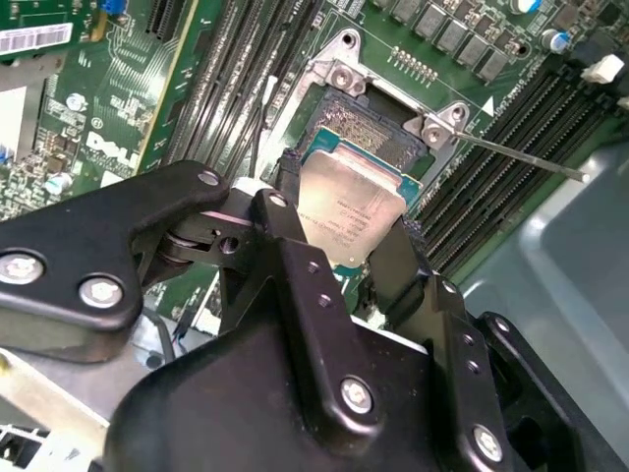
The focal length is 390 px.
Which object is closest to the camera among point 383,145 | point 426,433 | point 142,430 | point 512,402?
point 142,430

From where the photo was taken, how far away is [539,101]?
0.533 feet

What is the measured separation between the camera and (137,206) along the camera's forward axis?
0.082 metres

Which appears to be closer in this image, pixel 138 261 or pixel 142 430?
pixel 142 430

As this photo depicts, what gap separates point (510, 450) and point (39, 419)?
0.259 ft

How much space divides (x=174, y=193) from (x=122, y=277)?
0.032 meters

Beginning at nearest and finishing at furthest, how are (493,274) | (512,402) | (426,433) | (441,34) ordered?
(426,433)
(512,402)
(441,34)
(493,274)

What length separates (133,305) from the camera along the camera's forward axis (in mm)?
62

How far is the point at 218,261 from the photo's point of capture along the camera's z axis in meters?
0.106

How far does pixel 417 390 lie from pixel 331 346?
0.024m

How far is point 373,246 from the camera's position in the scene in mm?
157

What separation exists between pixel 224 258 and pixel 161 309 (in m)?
0.156

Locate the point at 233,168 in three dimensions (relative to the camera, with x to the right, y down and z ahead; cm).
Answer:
(-3.8, -3.1, 18.5)

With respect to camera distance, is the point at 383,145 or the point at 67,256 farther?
the point at 383,145

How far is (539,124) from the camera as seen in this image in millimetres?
166

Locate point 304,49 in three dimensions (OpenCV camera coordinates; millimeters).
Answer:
(-3, -75, 158)

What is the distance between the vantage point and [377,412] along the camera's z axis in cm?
6.1

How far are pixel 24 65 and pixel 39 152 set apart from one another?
77 mm

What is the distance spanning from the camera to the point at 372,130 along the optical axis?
172 millimetres

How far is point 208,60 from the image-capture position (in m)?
0.159

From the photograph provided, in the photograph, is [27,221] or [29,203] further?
[29,203]

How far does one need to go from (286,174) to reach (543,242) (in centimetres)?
13.0

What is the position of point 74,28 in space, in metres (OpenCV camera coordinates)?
(-0.083, -0.072, 0.134)
